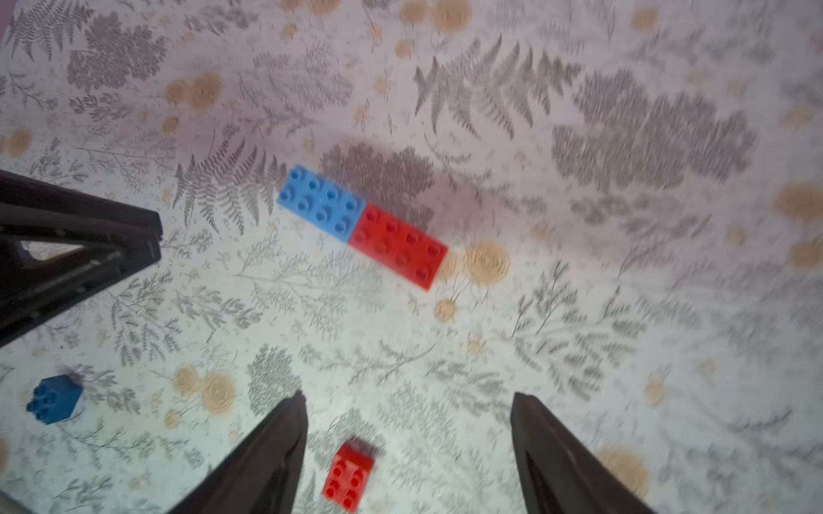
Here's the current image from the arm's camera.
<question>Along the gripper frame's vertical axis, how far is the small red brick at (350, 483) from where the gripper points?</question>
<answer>It's 17 cm down.</answer>
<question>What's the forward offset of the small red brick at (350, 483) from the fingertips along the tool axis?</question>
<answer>7 cm forward.</answer>
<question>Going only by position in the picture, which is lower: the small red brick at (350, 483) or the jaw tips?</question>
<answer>The small red brick at (350, 483) is lower in the picture.</answer>
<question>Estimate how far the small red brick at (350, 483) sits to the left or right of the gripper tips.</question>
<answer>Roughly 5 cm to the left.</answer>
